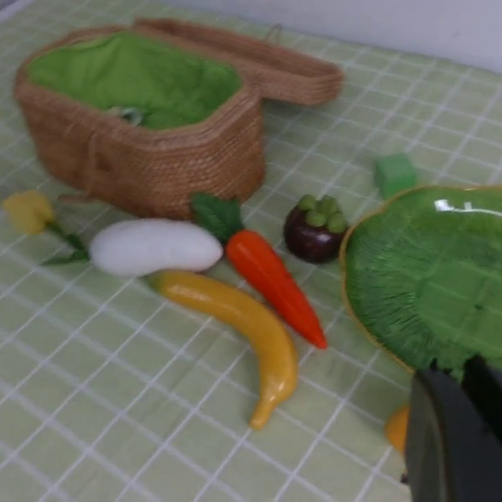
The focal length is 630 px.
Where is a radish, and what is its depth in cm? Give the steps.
Pixel: (141, 246)
Opposite edges: (88, 252), (218, 241)
Size in pixels = √((218 − 88)² + (252 − 241)²) = 130 px
Actual size ≈ 12.4 cm
Depth = focal length × actual size ÷ size in pixels = 630 × 12.4 ÷ 130 = 60.1 cm
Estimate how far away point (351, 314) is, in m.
0.536
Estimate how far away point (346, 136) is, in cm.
76.8
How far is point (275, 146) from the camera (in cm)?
77.0
